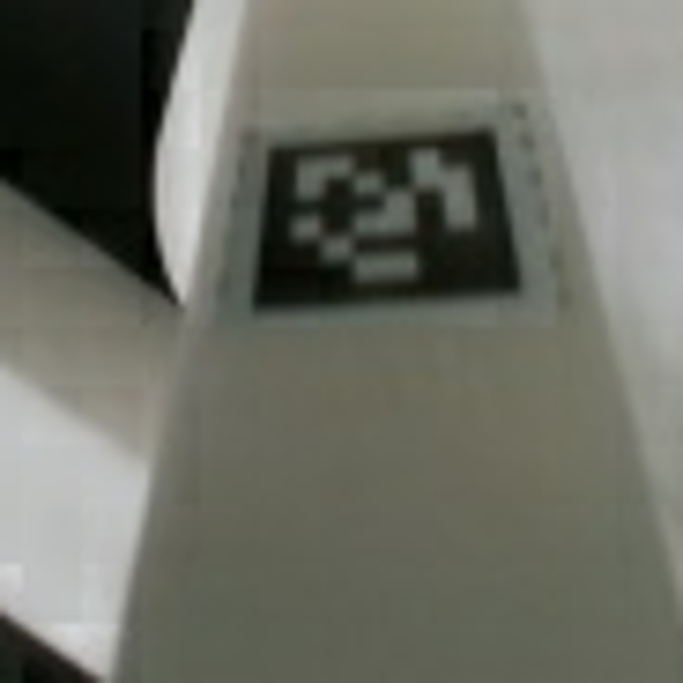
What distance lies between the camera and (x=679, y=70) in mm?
178

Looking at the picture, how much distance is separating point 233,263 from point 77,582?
0.283ft

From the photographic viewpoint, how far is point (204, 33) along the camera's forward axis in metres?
0.149

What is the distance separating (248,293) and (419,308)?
0.013 meters

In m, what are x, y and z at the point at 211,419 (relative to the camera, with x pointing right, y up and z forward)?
(-0.009, -0.003, 0.078)

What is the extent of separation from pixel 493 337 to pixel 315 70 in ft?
0.130

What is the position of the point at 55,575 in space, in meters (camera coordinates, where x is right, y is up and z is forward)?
(-0.041, -0.019, 0.169)

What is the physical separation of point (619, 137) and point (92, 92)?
0.082m

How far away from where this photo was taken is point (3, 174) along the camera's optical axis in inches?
7.30

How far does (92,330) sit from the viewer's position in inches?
7.07

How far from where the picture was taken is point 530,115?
0.351 ft

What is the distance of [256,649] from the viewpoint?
2.55 inches

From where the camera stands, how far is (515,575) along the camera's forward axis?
0.222 ft

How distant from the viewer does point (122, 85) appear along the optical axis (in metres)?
0.181

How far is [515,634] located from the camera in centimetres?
6.5

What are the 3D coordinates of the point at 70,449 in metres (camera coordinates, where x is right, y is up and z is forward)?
(-0.039, -0.009, 0.168)
